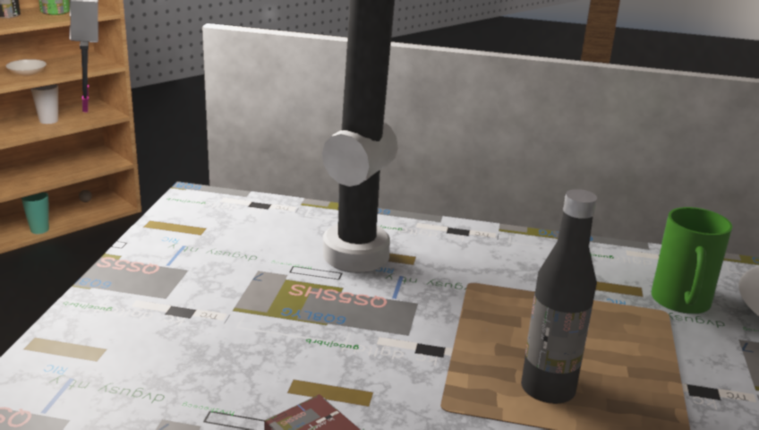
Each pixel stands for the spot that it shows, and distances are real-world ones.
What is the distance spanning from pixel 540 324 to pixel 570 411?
0.103 m

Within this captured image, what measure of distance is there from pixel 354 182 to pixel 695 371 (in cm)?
46.2

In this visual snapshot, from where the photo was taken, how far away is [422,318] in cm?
103.5

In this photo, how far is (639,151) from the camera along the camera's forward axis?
1.357 metres

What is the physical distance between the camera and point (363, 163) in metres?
1.049

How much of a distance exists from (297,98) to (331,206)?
233mm

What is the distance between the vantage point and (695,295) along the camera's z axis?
1023mm

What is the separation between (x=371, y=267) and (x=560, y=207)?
445 mm

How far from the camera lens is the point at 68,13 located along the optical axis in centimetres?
232.9

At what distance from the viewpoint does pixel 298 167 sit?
1.486m

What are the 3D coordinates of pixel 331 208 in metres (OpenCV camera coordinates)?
(-0.074, -0.010, 1.295)

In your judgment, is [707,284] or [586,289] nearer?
[586,289]

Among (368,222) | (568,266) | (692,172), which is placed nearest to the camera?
(568,266)

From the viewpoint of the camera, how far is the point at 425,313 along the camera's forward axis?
1.046 m

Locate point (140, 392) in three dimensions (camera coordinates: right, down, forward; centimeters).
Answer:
(-25.1, 18.6, 88.4)

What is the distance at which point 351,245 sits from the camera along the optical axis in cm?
112.1

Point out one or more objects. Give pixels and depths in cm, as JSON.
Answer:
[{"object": "bottle", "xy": [562, 306], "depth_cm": 84.4}]

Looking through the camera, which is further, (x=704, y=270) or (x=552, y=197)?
(x=552, y=197)
